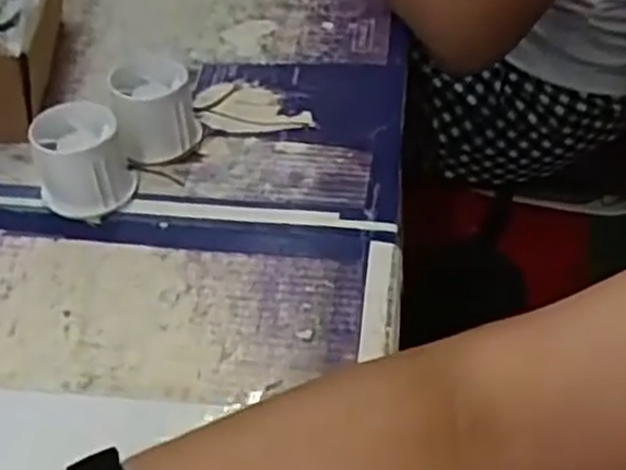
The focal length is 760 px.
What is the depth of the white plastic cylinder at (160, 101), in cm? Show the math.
Edges: (141, 56), (167, 160)
Physical size ~ 7.3 cm
Apparent size = sqrt((167 - 141)**2 + (160 - 56)**2) = 107 px
Distance = focal length * physical size / apparent size = 760 * 7.3 / 107 = 51.9 cm
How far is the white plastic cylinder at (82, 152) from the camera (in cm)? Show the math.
Edges: (58, 104), (101, 216)
Physical size ~ 7.4 cm
Apparent size = sqrt((101 - 58)**2 + (216 - 104)**2) = 120 px
Distance = focal length * physical size / apparent size = 760 * 7.4 / 120 = 46.9 cm
